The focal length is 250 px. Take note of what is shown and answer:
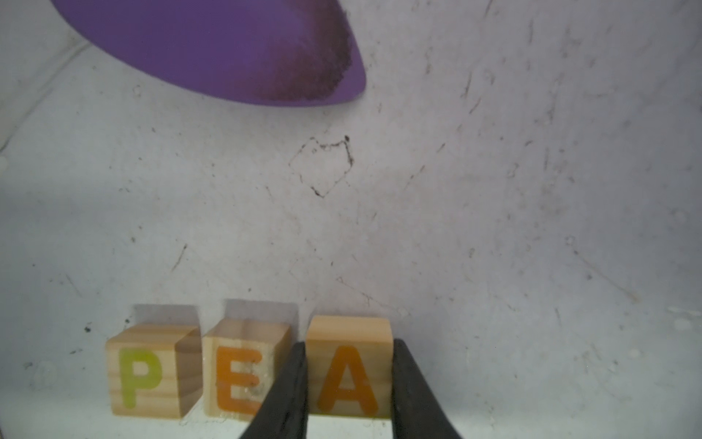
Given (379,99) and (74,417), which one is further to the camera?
(74,417)

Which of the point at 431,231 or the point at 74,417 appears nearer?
the point at 431,231

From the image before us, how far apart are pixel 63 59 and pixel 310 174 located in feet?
0.391

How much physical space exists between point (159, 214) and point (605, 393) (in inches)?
7.50

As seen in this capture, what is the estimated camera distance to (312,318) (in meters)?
0.095

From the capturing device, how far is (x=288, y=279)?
0.337 ft

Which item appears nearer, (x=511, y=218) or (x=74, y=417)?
(x=511, y=218)

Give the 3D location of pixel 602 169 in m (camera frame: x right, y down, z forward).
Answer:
(0.091, -0.015, 0.088)

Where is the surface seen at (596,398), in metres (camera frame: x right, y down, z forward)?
(0.095, 0.065, 0.093)

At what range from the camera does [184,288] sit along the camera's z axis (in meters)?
0.108

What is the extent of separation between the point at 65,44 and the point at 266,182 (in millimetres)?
106

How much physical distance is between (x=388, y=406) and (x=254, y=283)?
0.217ft

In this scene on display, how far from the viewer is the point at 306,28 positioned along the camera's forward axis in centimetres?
8.5

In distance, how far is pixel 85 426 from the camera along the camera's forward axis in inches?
4.66

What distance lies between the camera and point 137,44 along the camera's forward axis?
7.5 cm

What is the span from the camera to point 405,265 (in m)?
0.097

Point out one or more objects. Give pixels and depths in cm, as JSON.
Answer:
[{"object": "block", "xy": [347, 375], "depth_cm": 8.4}]

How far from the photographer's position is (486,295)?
0.095m
